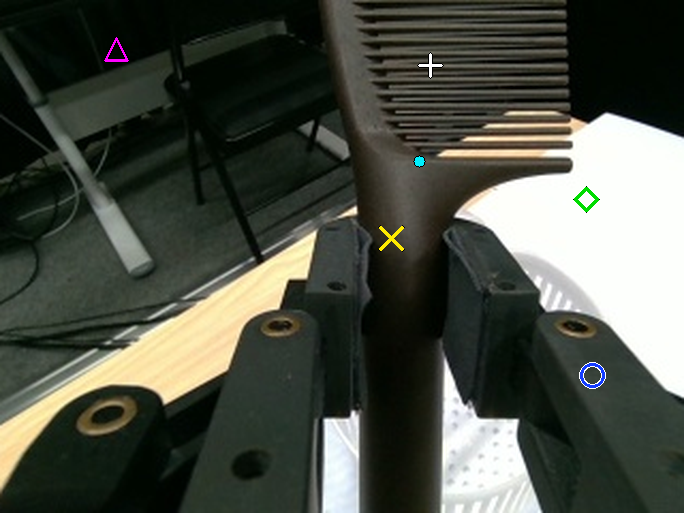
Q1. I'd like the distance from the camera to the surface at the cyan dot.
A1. It's 0.095 m away.

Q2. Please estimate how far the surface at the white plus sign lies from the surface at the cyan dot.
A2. I get 0.021 m.

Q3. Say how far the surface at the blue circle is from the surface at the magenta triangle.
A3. Best guess: 1.812 m.

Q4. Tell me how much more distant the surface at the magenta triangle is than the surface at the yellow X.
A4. The surface at the magenta triangle sits 1.452 m further back.

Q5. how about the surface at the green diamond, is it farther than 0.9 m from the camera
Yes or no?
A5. No

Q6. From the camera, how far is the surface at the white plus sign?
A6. That's 0.097 m.

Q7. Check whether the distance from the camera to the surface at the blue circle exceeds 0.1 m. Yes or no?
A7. No

